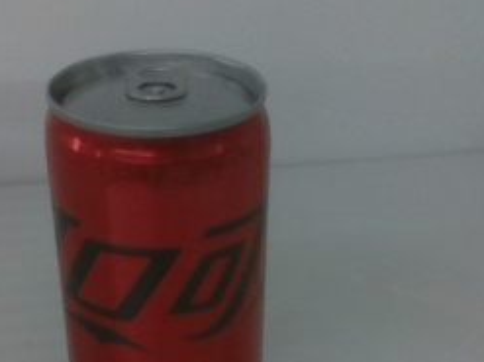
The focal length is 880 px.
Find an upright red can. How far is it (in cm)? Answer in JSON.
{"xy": [161, 300], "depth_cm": 21.2}
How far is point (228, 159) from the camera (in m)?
0.196
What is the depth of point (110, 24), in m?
0.476
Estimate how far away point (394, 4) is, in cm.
49.7
